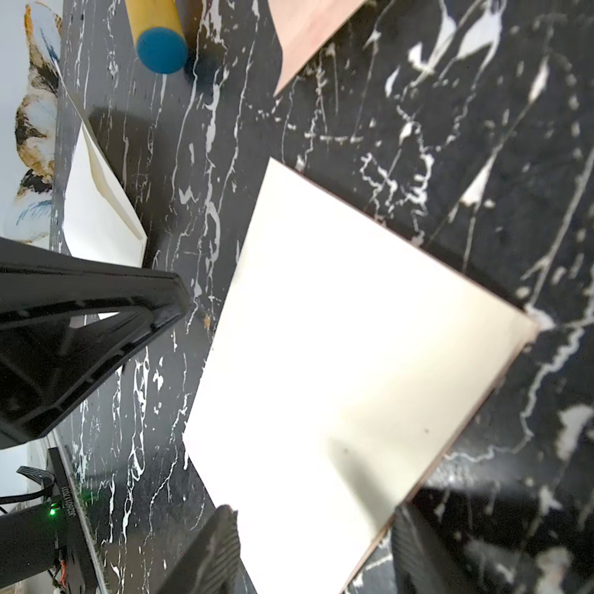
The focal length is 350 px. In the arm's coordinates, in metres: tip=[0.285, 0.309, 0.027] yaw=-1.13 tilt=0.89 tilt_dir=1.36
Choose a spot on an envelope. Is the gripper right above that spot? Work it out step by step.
Envelope: pixel (346, 356)
Going straight down, the gripper lands at: (360, 498)
Offset right in the picture: about -0.005 m
Offset up in the picture: about 0.040 m
Picture right, in the arm's axes = (cos(yaw), sin(yaw)) = (cos(-1.13), sin(-1.13)) = (0.427, -0.904)
Picture up, in the arm's axes = (-sin(yaw), cos(yaw)) = (0.904, 0.427)
Move = offset right * picture right + offset up * picture up = -0.005 * (0.427, -0.904) + 0.040 * (0.904, 0.427) = (0.034, 0.022) m
New position = tip + move = (0.285, 0.309) + (0.034, 0.022) = (0.319, 0.331) m
Length of the move = sqrt(0.034^2 + 0.022^2) = 0.040 m
Lined up (within 0.02 m)? 0.040 >= 0.02, so no
